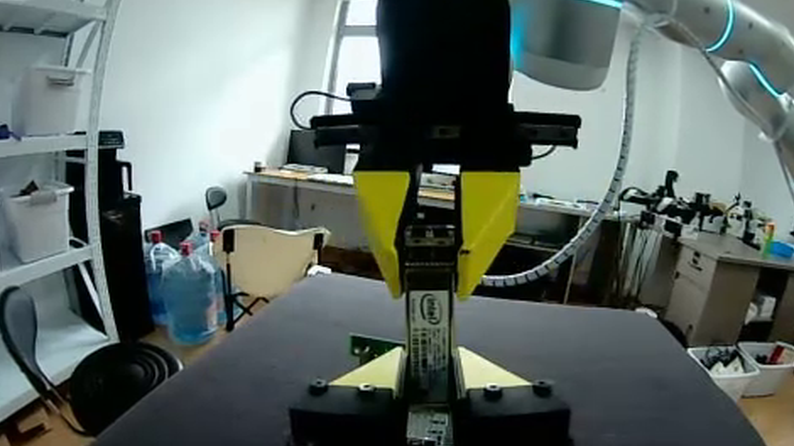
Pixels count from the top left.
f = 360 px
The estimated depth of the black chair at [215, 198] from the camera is 206.2 cm.
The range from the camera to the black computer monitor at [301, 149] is 310.3 cm.
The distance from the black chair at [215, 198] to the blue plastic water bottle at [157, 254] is 70.6 cm.
